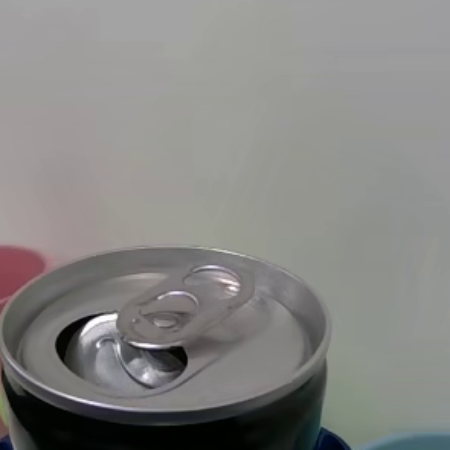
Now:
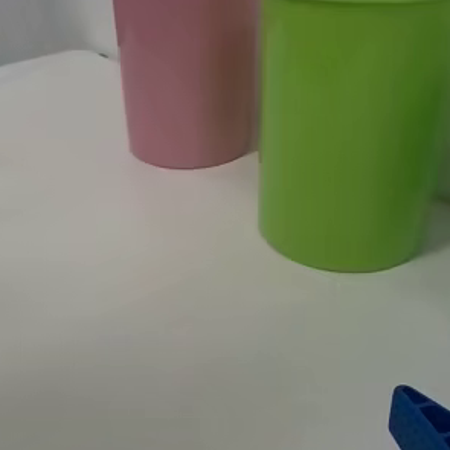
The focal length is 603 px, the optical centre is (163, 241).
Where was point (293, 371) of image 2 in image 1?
out of view
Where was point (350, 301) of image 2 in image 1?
out of view
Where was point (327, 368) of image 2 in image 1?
out of view
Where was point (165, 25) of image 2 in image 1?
out of view
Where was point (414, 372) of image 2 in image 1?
out of view
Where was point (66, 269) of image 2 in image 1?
out of view
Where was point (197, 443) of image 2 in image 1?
out of view
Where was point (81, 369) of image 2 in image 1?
out of view
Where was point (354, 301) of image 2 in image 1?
out of view
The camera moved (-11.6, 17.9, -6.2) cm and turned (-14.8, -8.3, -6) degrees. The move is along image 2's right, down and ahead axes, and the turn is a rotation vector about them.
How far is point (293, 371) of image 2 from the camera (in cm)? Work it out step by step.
In image 1: out of view, so can't triangulate
Depth ≈ 41.4 cm
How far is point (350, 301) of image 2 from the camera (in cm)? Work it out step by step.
In image 1: out of view, so can't triangulate
Depth ≈ 47.5 cm
